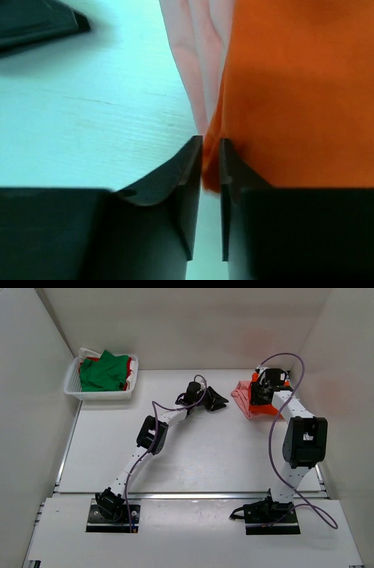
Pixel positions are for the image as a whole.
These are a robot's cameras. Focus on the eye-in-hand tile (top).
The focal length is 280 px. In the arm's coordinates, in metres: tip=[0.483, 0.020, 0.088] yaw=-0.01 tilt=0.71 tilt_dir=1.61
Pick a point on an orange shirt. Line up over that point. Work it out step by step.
Orange shirt: at (320, 47)
Spot straight below the gripper: (211, 140)
Gap right in the picture ≈ 0.064 m
Gap up in the picture ≈ 0.055 m
Picture right, in the arm's axes = (cos(yaw), sin(yaw)) = (cos(-0.01), sin(-0.01)) = (1.000, -0.010)
Picture up, in the arm's axes = (-sin(yaw), cos(yaw)) = (0.010, 1.000)
Move = gap right * picture right + gap up * picture up = 0.064 * (1.000, -0.010) + 0.055 * (0.010, 1.000) = (0.065, 0.054) m
New position = tip + move = (0.483, 0.020) + (0.065, 0.054) = (0.548, 0.074) m
Distance to move = sqrt(0.065^2 + 0.054^2) = 0.085 m
Lined up before the move (within 0.02 m)? 0.085 >= 0.02, so no
